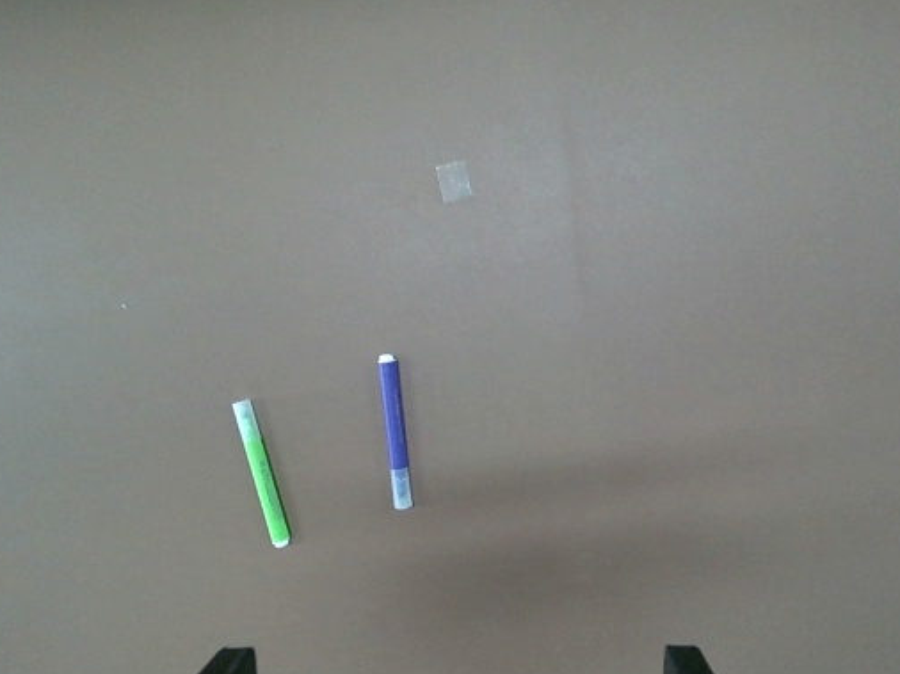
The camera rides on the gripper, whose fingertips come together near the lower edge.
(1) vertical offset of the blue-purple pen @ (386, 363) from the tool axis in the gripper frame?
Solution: 2.3 inches up
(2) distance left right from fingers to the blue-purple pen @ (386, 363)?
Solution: 3.5 inches left
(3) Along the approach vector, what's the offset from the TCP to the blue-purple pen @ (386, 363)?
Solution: around 16.5 inches
